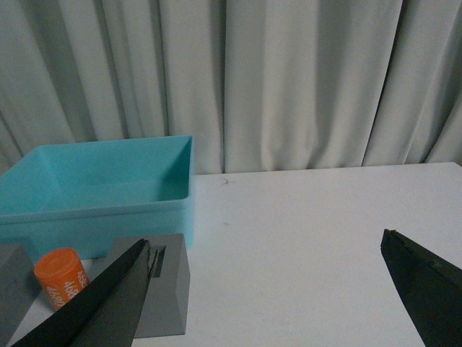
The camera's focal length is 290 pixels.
Prompt: If the cylinder located at (x=61, y=276) and the square-hole cube located at (x=155, y=290) were packed in a box in reverse order from how the photo shows them, which side would the square-hole cube located at (x=155, y=290) be on, right or left?
A) right
B) left
Response: B

Prompt: Which would survive longer if the image were gradually cropped from the right: the cylinder located at (x=61, y=276) or the square-hole cube located at (x=155, y=290)?
A) the square-hole cube
B) the cylinder
Response: B

